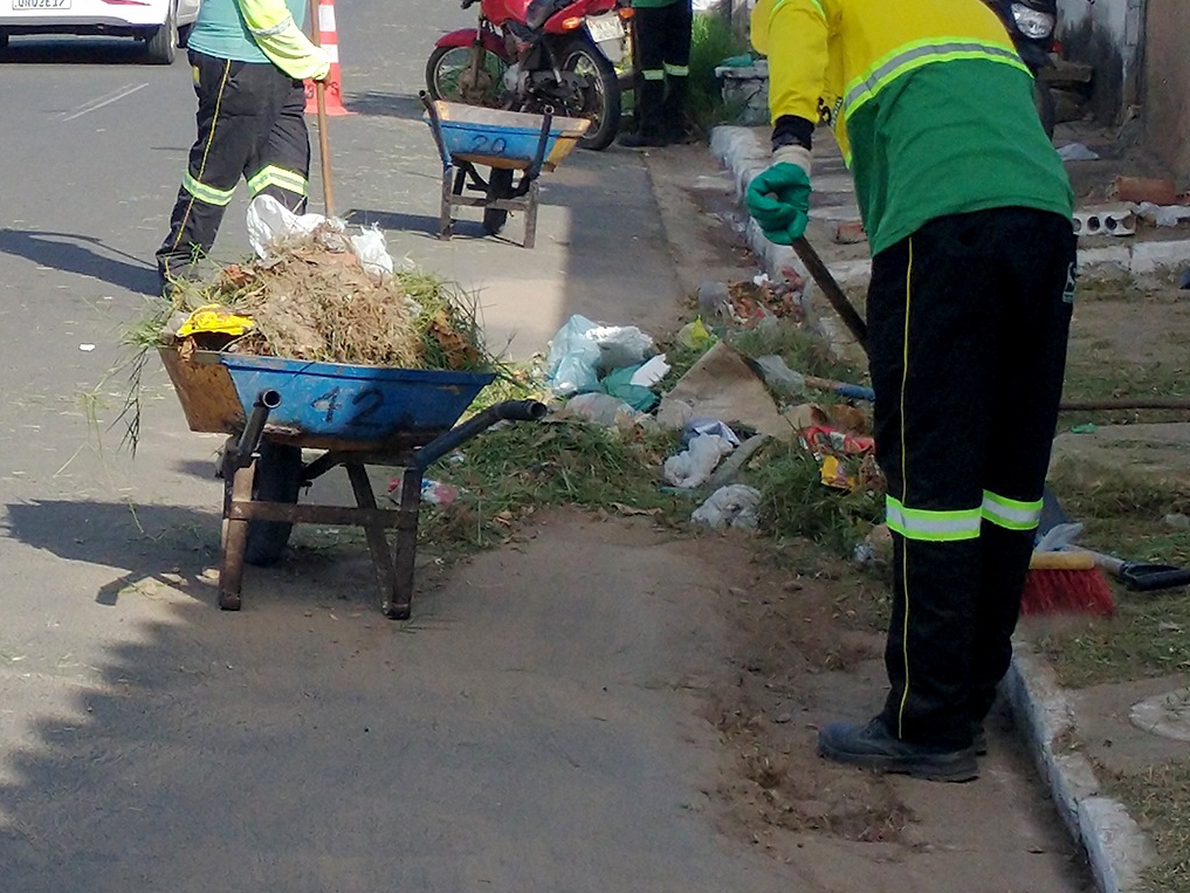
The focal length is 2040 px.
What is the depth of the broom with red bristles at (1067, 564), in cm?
507.4
